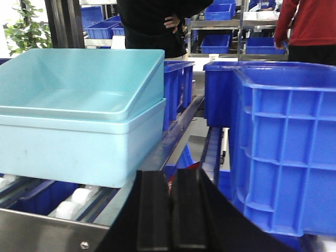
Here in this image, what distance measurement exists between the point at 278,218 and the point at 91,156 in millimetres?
257

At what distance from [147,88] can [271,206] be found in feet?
0.86

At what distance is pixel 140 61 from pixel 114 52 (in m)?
0.06

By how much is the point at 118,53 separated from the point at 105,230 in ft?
1.26

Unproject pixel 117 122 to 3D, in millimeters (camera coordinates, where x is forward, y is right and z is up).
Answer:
(362, -70, -7)

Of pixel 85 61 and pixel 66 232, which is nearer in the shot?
pixel 66 232

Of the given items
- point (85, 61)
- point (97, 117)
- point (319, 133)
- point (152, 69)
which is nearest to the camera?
point (319, 133)

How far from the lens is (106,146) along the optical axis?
37.1cm

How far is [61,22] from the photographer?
907 mm

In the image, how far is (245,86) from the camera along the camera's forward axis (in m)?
0.29

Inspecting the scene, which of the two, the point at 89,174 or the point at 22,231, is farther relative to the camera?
the point at 89,174

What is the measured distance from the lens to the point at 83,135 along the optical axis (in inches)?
14.55

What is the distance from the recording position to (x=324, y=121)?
262 mm

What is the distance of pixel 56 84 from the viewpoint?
60.3cm

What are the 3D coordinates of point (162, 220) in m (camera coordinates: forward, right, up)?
(0.084, -0.002, -0.033)

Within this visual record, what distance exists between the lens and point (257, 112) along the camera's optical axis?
0.28m

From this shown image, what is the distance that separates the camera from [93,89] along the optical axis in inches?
23.68
